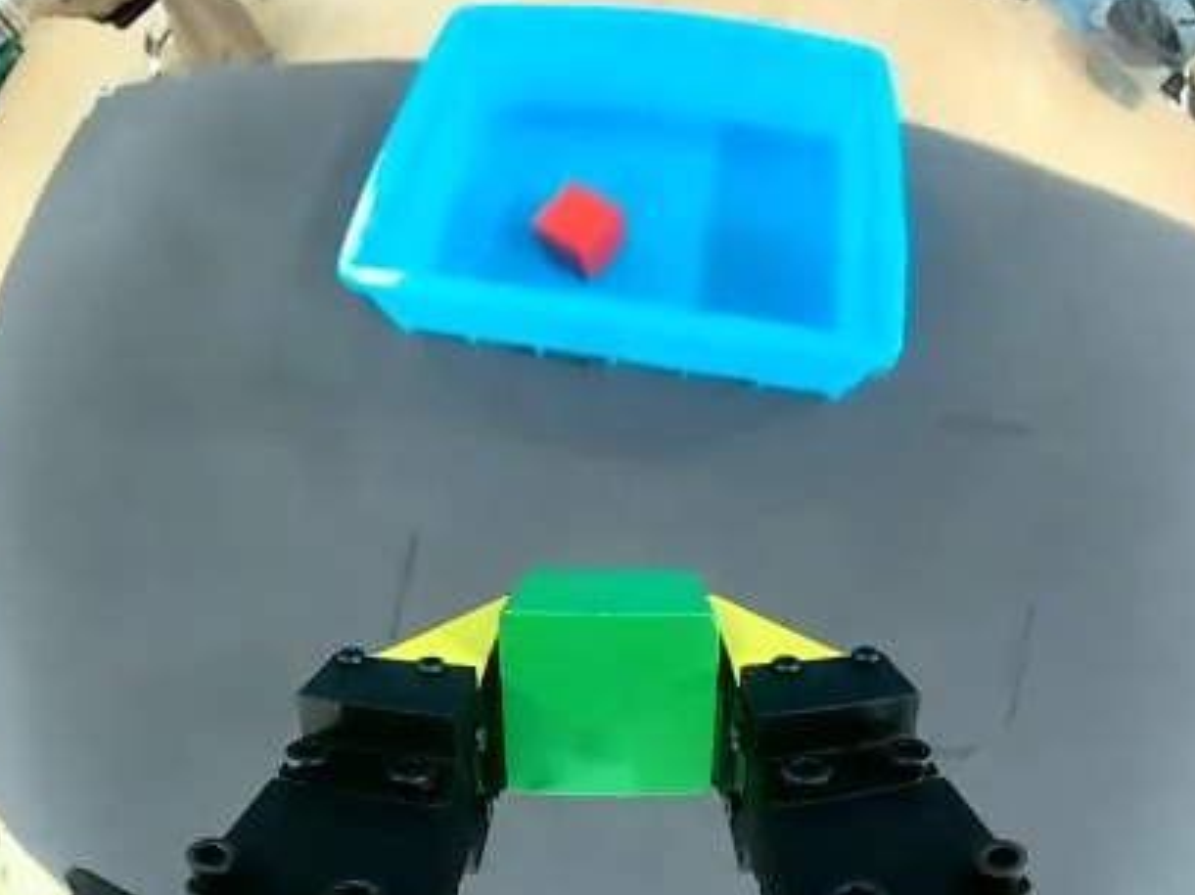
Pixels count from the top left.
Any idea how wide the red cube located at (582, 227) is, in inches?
roughly 1.5 in
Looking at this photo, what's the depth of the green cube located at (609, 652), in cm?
Approximately 8.8 cm.
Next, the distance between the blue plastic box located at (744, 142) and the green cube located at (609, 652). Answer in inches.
Approximately 11.8 in.
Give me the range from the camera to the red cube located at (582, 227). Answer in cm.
Close to 27.7 cm.
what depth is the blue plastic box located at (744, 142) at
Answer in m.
About 0.322 m from the camera.
